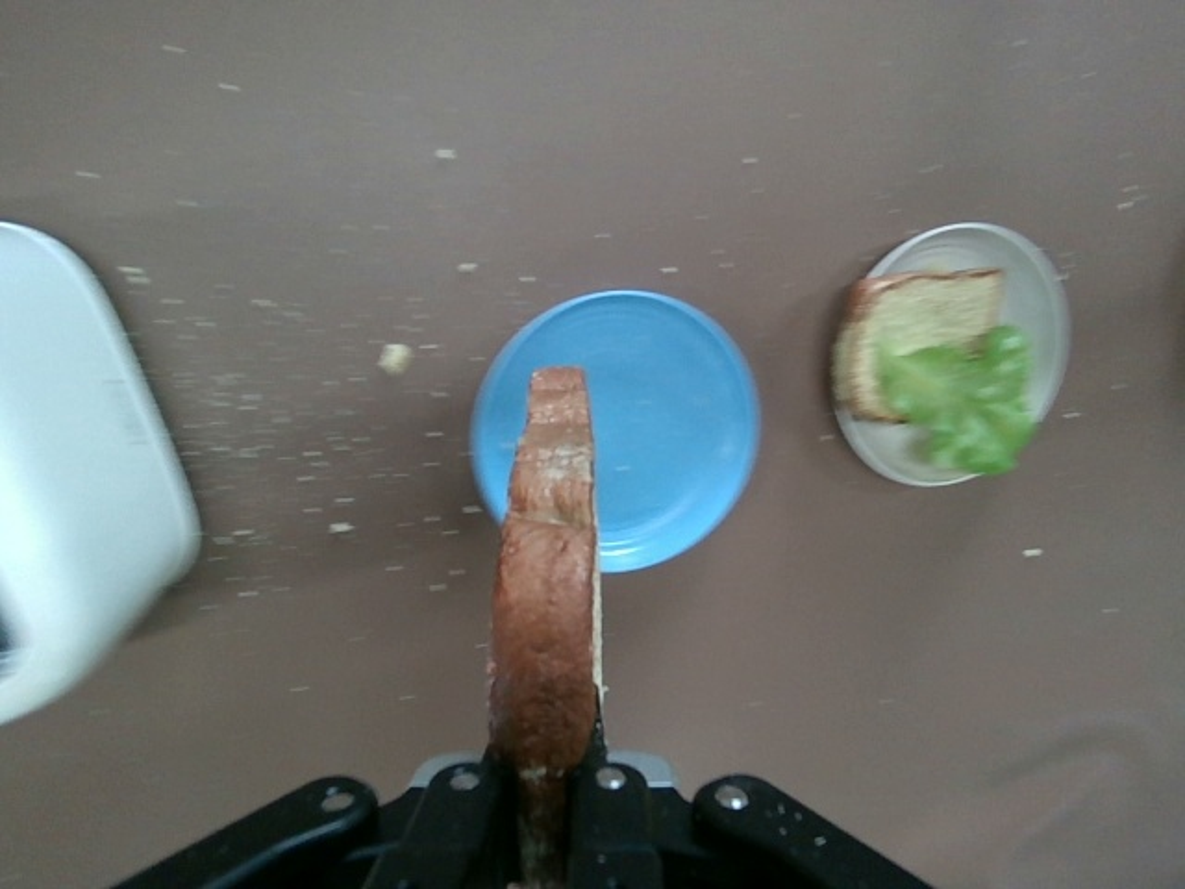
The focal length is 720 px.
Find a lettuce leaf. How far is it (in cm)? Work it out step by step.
Location: (960, 393)
Edge pixels: (951, 347), (971, 471)
Size in the image = √((971 − 951)² + (471 − 347)²) = 126 px
Actual size ≈ 9.2 cm
Distance from the camera = focal length × actual size / size in the image = 720 × 9.2 / 126 = 52.6 cm
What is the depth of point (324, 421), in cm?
46.7
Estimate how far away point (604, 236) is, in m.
0.48
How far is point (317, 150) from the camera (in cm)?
42.7
